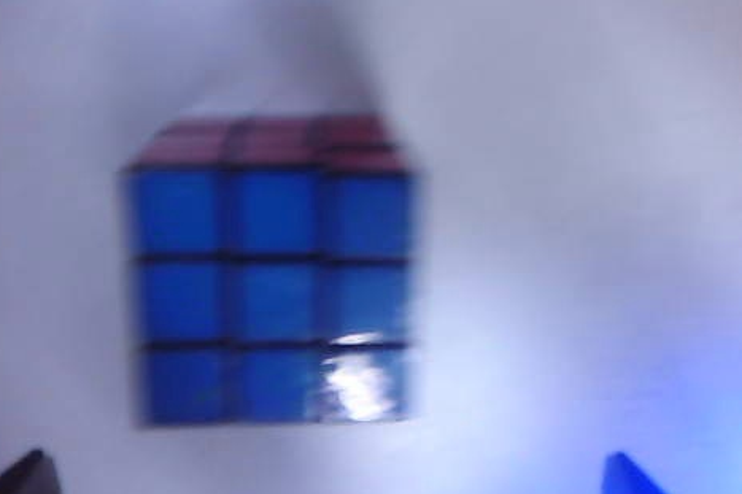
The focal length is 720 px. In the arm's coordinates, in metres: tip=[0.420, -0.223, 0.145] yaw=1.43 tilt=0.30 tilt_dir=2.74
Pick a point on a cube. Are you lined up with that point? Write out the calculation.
Cube: pixel (274, 275)
Going straight down, the gripper lands at: (331, 295)
Error right in the image ≈ -0.012 m
Error up in the image ≈ 0.004 m
Image right, in the arm's axes = (cos(yaw), sin(yaw)) = (cos(1.43), sin(1.43)) = (0.140, 0.990)
Image up, in the arm's axes = (-sin(yaw), cos(yaw)) = (-0.990, 0.140)
Move = error right × image right + error up × image up = -0.012 × (0.140, 0.990) + 0.004 × (-0.990, 0.140) = (-0.006, -0.011) m
Target = tip + move = (0.420, -0.223) + (-0.006, -0.011) = (0.414, -0.234) m
Distance to move = √((-0.006)² + (-0.011)²) = 0.013 m
Lined up (within 0.02 m)? 0.013 < 0.02, so yes
